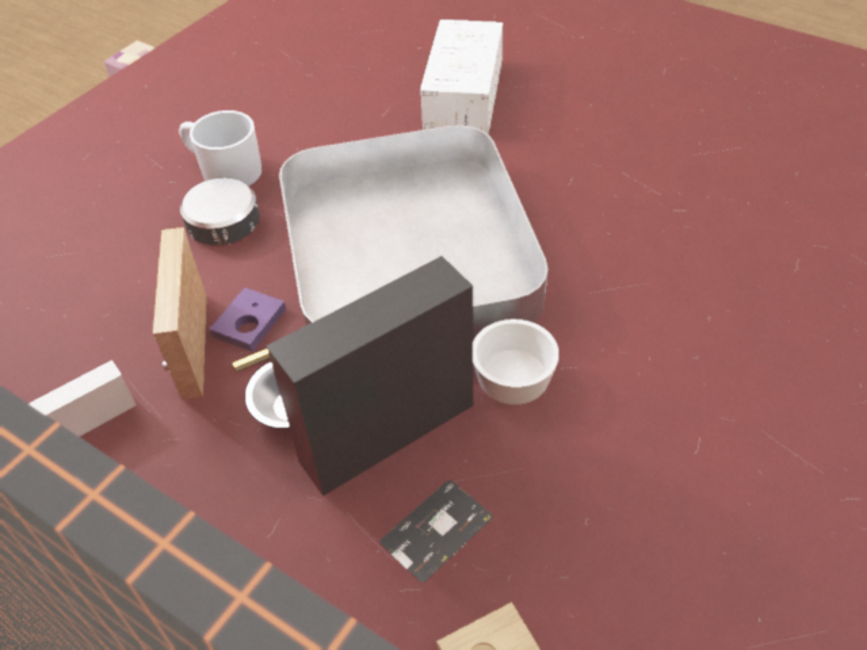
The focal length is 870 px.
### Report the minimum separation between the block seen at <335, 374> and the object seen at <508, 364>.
approximately 0.012 meters

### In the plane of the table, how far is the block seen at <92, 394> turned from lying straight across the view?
approximately 37 deg

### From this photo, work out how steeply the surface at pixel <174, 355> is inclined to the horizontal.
approximately 90 deg

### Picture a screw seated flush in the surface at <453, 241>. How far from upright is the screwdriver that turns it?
approximately 0 deg

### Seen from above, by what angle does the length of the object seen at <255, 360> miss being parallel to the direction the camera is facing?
approximately 64 deg

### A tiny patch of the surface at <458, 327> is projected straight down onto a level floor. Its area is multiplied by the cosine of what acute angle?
approximately 90 deg

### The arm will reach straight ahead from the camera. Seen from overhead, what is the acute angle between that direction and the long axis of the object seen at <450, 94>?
approximately 11 deg

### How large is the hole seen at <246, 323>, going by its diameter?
approximately 0.025 meters

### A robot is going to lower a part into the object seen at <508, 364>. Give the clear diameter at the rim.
approximately 0.073 meters

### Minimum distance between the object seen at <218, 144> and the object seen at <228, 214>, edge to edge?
approximately 0.014 meters

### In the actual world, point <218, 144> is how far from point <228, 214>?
approximately 0.153 meters

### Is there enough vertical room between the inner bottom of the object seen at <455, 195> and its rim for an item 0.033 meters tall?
yep

